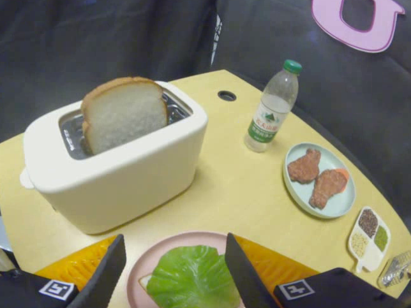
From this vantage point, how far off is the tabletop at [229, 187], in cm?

38.6 centimeters

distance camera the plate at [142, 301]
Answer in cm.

20.5 centimeters

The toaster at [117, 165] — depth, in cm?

17.8 centimeters

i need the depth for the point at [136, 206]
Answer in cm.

26.6 centimeters

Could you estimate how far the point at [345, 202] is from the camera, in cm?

38.8 centimeters

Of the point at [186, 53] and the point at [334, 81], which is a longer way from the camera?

The point at [186, 53]

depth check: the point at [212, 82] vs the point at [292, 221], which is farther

The point at [212, 82]

